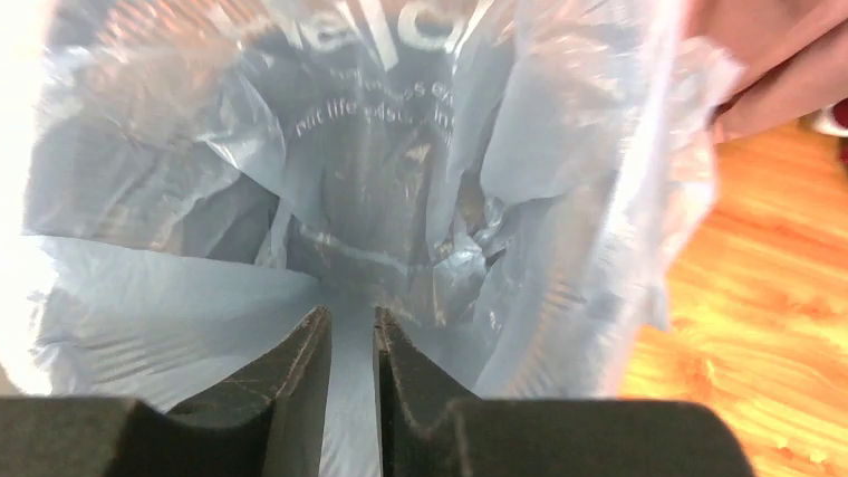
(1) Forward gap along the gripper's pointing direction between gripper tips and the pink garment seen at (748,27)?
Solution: 11.0 inches
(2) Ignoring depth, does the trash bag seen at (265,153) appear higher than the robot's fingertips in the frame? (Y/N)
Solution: Y
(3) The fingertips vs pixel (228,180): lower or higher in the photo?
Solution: lower
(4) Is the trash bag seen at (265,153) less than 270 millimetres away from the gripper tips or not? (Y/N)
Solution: Y
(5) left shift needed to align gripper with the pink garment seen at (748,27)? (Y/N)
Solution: N
